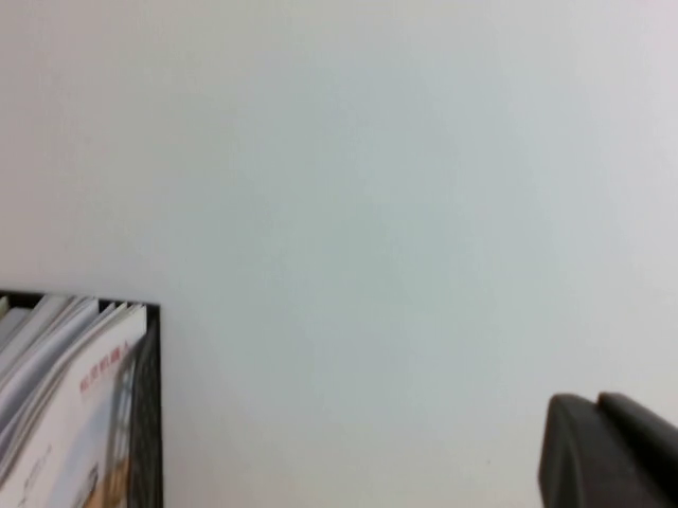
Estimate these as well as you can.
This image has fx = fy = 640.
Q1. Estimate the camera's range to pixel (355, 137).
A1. 50.8 cm.

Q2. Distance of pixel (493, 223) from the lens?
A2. 54.8 cm.

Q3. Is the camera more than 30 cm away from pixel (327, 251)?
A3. Yes.

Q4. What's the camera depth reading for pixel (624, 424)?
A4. 9.9 cm.

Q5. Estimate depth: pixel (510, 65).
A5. 49.3 cm.

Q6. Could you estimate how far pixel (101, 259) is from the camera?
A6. 53.8 cm.

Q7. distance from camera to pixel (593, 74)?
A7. 50.1 cm.

